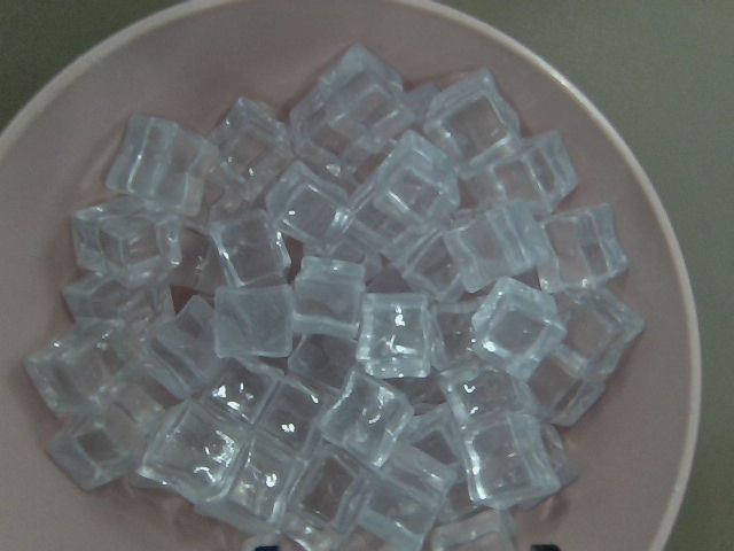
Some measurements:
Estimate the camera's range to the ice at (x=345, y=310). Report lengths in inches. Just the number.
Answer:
7.2
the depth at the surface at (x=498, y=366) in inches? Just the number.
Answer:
7.2
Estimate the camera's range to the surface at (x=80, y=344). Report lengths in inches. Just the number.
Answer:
6.3
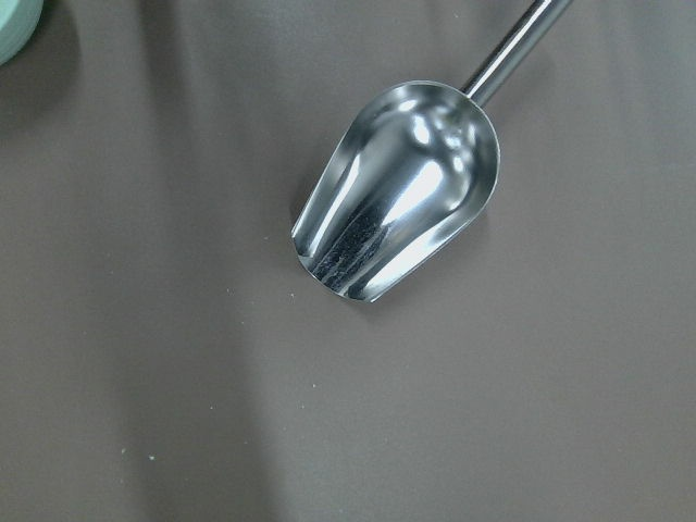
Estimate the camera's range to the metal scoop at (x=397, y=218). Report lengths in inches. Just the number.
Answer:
12.8
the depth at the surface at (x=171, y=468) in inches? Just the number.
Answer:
13.2
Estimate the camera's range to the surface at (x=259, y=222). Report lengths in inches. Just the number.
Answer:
13.4
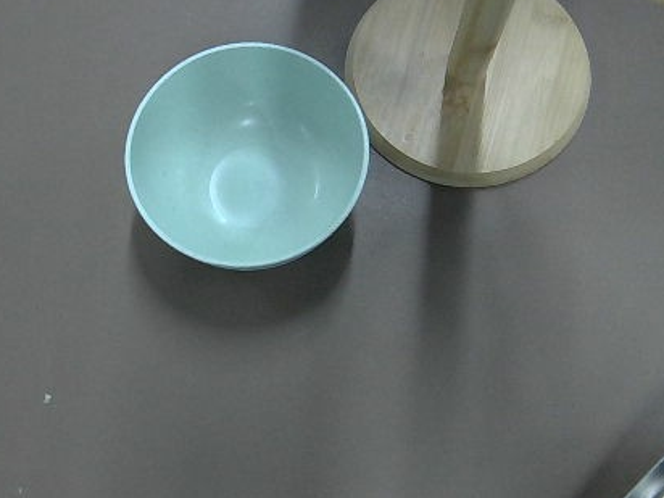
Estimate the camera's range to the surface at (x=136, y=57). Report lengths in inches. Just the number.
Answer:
19.0
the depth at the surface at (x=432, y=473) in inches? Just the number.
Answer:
16.2
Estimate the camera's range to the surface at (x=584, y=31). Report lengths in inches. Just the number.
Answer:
19.4
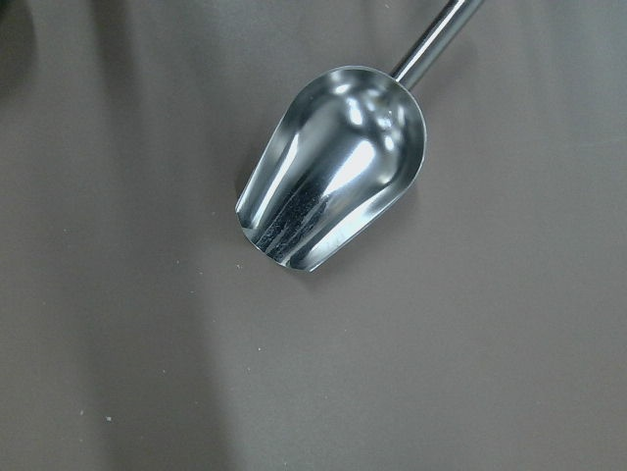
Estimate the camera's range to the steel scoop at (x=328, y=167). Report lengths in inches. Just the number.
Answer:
12.5
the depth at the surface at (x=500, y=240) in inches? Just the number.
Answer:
13.7
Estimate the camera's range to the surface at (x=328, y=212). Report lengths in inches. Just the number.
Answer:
12.6
